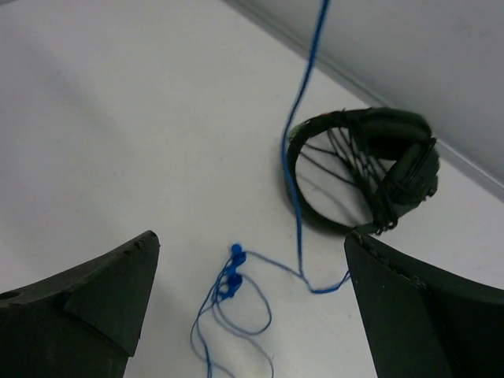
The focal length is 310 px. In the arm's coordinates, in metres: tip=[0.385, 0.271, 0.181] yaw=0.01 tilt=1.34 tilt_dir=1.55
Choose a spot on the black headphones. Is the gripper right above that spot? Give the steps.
Black headphones: at (382, 133)
Spot straight below the gripper: (230, 304)
Offset right in the picture ≈ 0.168 m
Offset up in the picture ≈ 0.181 m
Picture right, in the arm's axes = (cos(yaw), sin(yaw)) = (cos(0.01), sin(0.01)) = (1.000, 0.010)
Picture up, in the arm's axes = (-sin(yaw), cos(yaw)) = (-0.010, 1.000)
Move = offset right · picture right + offset up · picture up = 0.168 · (1.000, 0.010) + 0.181 · (-0.010, 1.000) = (0.166, 0.183) m
Target = tip + move = (0.385, 0.271) + (0.166, 0.183) = (0.551, 0.454) m
Distance to move = √(0.166² + 0.183²) = 0.247 m
Lined up (within 0.02 m)? 0.247 ≥ 0.02, so no
